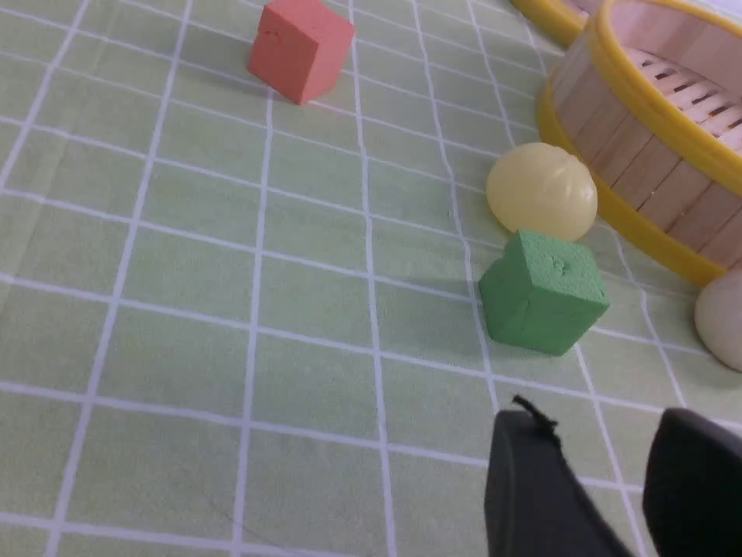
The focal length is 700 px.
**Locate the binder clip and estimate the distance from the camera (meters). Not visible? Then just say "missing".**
missing

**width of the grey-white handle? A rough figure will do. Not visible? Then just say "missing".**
missing

**Check whether the camera can see a green cube.**
yes

